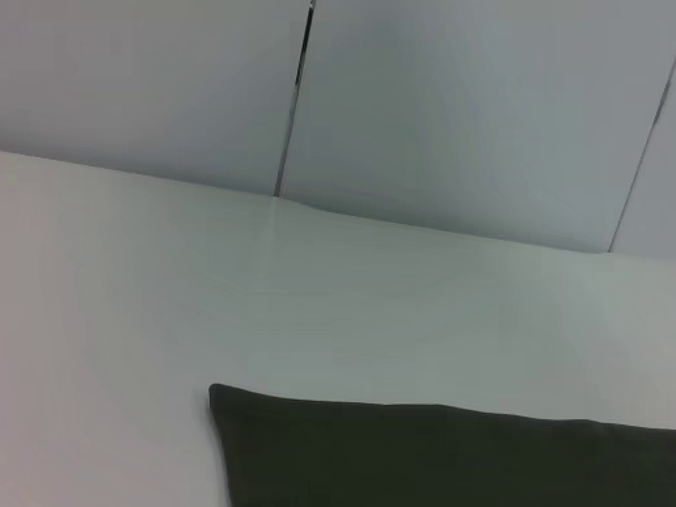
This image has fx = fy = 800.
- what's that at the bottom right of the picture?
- it looks like a piece of dark cloth lying flat.
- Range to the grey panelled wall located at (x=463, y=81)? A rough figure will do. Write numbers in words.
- eighty-two centimetres
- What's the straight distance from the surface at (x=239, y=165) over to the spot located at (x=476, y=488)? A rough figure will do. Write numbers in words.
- forty-nine centimetres
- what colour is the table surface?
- white or pale grey
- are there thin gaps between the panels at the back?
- yes, there are thin dark lines where the panels meet.
